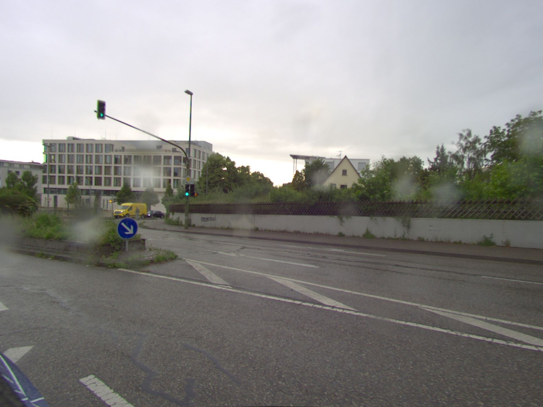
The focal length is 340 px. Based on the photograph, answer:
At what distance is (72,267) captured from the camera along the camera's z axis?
866cm

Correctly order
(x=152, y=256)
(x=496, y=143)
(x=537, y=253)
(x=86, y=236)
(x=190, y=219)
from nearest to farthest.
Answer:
(x=152, y=256) < (x=86, y=236) < (x=537, y=253) < (x=190, y=219) < (x=496, y=143)

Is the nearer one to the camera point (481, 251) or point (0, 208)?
point (481, 251)

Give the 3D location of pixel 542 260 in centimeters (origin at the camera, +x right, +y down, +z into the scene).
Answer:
(745, 154, 918)

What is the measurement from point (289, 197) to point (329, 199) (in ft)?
11.3

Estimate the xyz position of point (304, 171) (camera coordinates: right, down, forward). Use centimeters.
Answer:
(766, -722, 7773)

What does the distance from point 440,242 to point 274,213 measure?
368 inches

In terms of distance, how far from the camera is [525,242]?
11385 mm

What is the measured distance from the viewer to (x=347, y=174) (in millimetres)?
56464

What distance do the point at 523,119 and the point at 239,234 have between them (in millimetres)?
43307

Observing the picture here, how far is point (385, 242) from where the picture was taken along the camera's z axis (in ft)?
46.8

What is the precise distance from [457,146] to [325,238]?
60.4 meters

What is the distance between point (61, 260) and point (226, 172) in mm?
48434

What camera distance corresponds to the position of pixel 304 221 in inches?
710

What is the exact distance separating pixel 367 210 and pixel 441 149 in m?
57.1

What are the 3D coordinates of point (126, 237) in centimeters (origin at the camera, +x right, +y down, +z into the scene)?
(-403, 91, 950)

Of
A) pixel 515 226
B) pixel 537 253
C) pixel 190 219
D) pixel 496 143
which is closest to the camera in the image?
pixel 537 253

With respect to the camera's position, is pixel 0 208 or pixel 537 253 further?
pixel 0 208

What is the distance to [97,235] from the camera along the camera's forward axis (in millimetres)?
9676

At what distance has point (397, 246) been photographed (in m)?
12.6

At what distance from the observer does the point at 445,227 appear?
13.2m

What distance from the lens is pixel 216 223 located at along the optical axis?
2369 centimetres
